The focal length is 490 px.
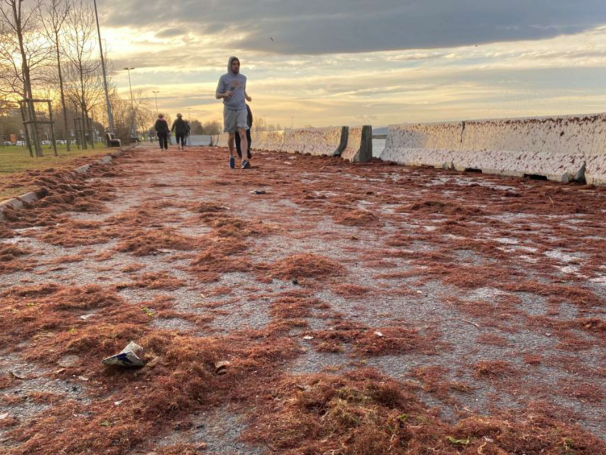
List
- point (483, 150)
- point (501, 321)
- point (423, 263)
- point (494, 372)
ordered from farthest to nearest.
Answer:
point (483, 150), point (423, 263), point (501, 321), point (494, 372)

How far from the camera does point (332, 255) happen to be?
4.11 meters

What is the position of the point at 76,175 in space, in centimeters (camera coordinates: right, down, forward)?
(-492, -113, 1062)

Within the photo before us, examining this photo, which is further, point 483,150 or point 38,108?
point 38,108

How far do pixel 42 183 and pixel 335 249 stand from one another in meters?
6.02

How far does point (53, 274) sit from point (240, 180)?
657 centimetres

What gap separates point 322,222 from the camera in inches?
218

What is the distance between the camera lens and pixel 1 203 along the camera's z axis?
19.9 feet

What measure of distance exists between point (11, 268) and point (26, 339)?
1600 millimetres

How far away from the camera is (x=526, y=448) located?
160cm

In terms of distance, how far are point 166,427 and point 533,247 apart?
3.51m

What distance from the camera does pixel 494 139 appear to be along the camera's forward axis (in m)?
9.83

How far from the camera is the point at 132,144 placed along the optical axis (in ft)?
155

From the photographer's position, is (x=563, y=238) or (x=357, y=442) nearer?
(x=357, y=442)

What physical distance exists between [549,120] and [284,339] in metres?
7.92

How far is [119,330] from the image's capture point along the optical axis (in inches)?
98.6

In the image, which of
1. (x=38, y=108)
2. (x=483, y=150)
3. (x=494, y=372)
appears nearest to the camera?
(x=494, y=372)

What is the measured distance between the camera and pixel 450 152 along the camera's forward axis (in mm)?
11127

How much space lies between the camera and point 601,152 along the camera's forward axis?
7.54 m

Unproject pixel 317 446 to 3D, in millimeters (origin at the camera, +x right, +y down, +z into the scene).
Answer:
(50, 733, 1624)

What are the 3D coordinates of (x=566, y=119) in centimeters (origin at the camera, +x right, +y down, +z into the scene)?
(449, -184, 818)

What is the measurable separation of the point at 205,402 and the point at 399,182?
7653mm

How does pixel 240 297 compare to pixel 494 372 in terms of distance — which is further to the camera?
pixel 240 297
